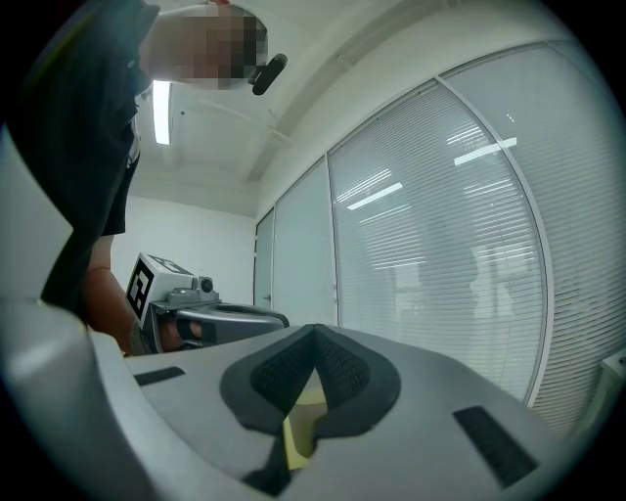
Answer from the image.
Input: quick q: the spot at (313, 153) farther from cam than the spot at (245, 252)? Answer in JSON.
Output: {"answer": false}
Input: The spot at (402, 221) vs the spot at (257, 293), which is nearer the lens? Answer in JSON.
Output: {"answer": "spot at (402, 221)"}
Input: Depth estimate for the spot at (228, 153), please. Measure in m. Answer in JSON.
Output: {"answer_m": 2.15}
